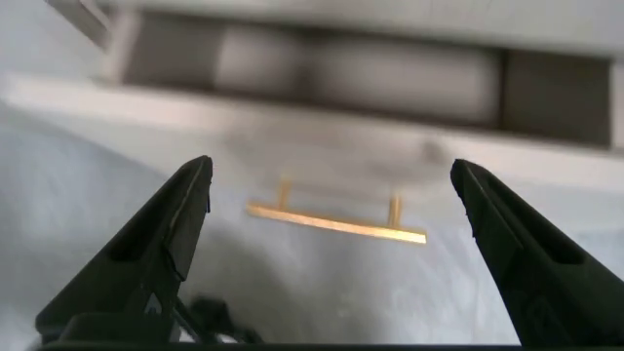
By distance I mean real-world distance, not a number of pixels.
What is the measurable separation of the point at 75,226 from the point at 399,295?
699 millimetres

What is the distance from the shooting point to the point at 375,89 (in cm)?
34.7

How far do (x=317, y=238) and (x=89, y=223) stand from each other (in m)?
0.497

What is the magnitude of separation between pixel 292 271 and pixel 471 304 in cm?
34.7

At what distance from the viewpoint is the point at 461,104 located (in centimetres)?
33.6

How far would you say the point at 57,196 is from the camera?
0.711m

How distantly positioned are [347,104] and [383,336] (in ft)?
1.546

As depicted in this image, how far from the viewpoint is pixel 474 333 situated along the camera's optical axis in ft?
1.943

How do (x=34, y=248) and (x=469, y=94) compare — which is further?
(x=34, y=248)

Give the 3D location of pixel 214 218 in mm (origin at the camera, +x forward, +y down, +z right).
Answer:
(666, 92, -198)

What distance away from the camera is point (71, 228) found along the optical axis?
69.5cm

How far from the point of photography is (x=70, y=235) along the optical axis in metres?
0.692

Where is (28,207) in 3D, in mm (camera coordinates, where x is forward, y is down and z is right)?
(716, 73, -633)

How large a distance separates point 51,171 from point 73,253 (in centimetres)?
20.0

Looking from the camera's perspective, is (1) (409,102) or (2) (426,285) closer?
(1) (409,102)

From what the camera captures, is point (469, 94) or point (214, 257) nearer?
point (469, 94)

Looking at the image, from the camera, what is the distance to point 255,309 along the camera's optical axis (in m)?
0.637

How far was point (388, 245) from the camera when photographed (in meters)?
0.635

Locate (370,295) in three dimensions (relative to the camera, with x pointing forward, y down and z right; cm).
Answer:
(62.0, 23.5, 11.6)

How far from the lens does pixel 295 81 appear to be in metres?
0.359

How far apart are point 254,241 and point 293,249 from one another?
0.082m
